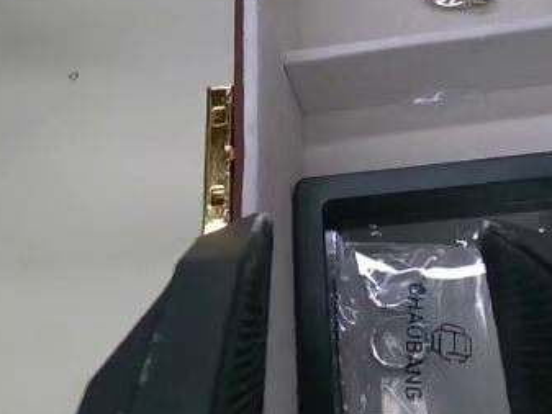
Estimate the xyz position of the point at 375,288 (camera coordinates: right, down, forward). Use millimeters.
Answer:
(23, 19, 149)

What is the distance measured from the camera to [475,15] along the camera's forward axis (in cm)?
17.8

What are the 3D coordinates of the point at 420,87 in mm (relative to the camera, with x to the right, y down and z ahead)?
(38, -31, 165)

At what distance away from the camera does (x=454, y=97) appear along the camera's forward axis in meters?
0.167

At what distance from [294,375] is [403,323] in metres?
0.029

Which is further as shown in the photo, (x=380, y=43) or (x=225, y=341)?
(x=380, y=43)

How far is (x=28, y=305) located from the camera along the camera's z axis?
0.589 ft

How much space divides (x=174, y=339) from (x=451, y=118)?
0.120m

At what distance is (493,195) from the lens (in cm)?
14.5

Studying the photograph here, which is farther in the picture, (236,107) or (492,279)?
(236,107)

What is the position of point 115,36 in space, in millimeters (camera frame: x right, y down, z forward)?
(-51, -55, 208)

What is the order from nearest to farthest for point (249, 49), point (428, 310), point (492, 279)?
point (492, 279) < point (249, 49) < point (428, 310)

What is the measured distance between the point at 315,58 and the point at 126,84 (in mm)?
74

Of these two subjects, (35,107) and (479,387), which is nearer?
(479,387)

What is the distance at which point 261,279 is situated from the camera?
84mm

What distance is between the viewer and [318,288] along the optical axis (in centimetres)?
14.2

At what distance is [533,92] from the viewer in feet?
0.531

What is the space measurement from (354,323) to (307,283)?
0.049 ft

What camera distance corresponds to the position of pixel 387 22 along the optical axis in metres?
0.184

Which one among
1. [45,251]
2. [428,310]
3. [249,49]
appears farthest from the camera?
[45,251]

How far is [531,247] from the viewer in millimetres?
80

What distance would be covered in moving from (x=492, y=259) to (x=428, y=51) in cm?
7.4
